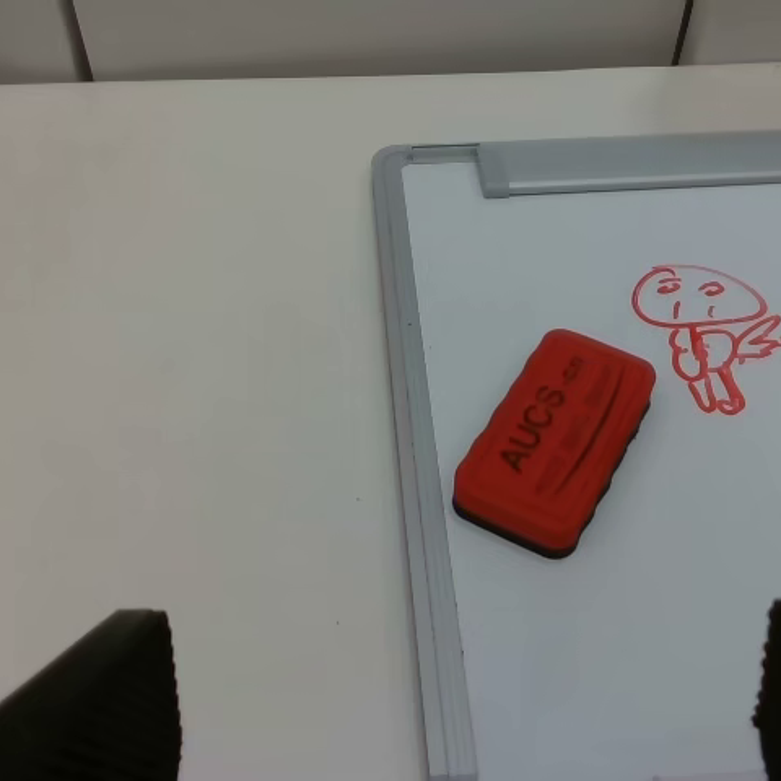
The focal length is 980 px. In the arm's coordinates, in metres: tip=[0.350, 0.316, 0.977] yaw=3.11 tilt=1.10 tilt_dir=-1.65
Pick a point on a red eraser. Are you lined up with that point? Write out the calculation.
Red eraser: pixel (557, 441)
Going straight down, the gripper lands: below the image
Gap right in the image: about 0.070 m
Gap up in the image: about 0.204 m
Image right, in the arm's axes = (cos(yaw), sin(yaw)) = (cos(3.11), sin(3.11)) = (-1.000, 0.032)
Image up, in the arm's axes = (-sin(yaw), cos(yaw)) = (-0.032, -1.000)
Move = gap right * image right + gap up * image up = 0.070 * (-1.000, 0.032) + 0.204 * (-0.032, -1.000) = (-0.077, -0.202) m
Goal = tip + move = (0.350, 0.316) + (-0.077, -0.202) = (0.273, 0.114) m
Length of the move = sqrt((-0.077)^2 + (-0.202)^2) = 0.216 m
Lined up (within 0.02 m)? 0.216 >= 0.02, so no
